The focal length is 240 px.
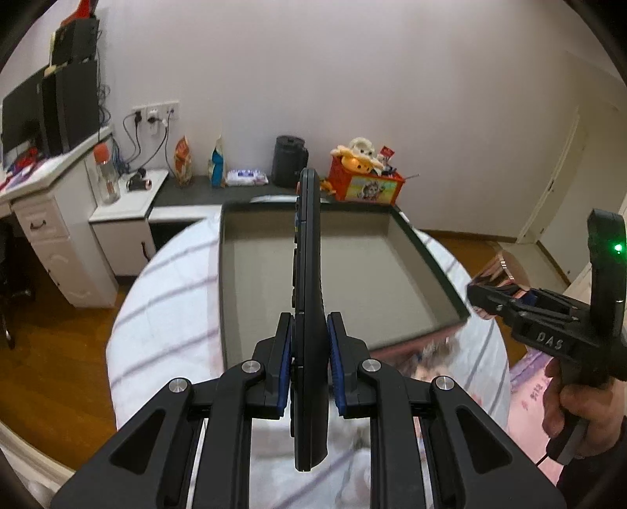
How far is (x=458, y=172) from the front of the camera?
1.373 meters

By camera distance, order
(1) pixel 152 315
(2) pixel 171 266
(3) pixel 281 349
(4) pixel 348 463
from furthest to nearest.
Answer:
(2) pixel 171 266 → (1) pixel 152 315 → (4) pixel 348 463 → (3) pixel 281 349

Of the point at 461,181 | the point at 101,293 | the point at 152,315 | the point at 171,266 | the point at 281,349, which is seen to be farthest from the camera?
the point at 461,181

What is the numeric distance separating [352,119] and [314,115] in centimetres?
19.1

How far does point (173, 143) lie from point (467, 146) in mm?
1735

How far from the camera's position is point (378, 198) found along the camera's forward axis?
1.123 m

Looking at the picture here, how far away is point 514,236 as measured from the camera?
83.94 inches

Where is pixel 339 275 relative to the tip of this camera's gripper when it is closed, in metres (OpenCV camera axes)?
(0.044, -0.010, 0.198)

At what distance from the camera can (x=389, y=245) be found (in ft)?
1.307

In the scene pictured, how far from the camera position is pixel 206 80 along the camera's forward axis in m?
0.764

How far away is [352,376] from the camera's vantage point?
6.9 cm

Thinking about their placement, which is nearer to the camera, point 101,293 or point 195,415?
point 195,415

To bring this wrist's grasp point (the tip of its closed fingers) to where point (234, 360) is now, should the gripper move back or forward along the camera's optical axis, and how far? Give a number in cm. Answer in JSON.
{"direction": "forward", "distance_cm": 8.6}

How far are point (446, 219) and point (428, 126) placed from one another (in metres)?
0.852

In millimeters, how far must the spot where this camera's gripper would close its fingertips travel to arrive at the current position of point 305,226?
55

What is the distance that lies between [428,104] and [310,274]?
1406 millimetres

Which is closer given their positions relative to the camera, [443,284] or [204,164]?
[443,284]

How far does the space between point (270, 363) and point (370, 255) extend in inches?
12.55

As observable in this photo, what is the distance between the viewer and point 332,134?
1080 mm

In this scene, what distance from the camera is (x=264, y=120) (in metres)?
0.967

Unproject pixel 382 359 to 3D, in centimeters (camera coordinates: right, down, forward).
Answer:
(7.7, 10.5, 22.5)

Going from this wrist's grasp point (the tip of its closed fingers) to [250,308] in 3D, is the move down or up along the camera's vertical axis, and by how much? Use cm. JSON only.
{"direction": "down", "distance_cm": 2.3}

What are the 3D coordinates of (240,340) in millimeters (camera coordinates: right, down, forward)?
(-70, 87, 237)

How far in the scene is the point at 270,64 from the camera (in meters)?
0.780

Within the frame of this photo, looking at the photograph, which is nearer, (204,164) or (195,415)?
(195,415)

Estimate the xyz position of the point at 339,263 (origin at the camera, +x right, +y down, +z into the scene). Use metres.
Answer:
(0.046, 0.008, 0.346)

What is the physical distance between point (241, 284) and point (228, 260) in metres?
0.044
